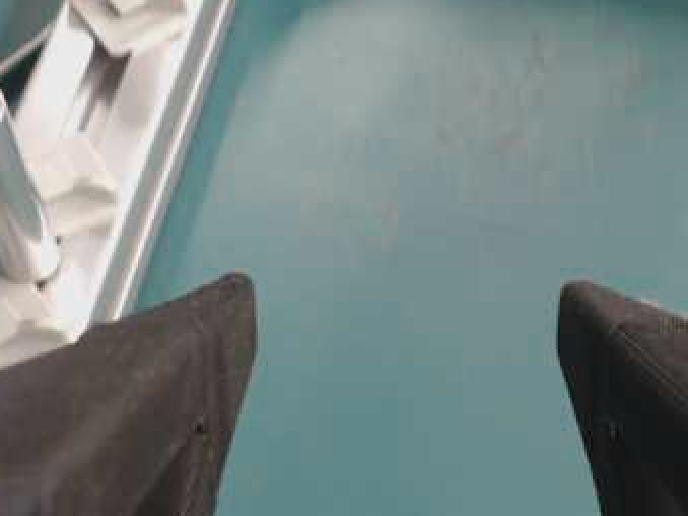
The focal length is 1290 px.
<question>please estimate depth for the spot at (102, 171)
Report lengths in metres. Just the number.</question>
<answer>0.257</answer>
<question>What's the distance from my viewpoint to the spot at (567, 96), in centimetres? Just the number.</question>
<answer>31.1</answer>
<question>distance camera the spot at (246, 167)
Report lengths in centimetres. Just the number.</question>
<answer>29.9</answer>
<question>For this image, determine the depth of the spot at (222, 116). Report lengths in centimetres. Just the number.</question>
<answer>30.5</answer>
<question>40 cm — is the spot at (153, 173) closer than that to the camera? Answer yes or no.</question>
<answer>yes</answer>
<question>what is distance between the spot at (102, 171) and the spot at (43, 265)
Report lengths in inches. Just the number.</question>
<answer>0.9</answer>
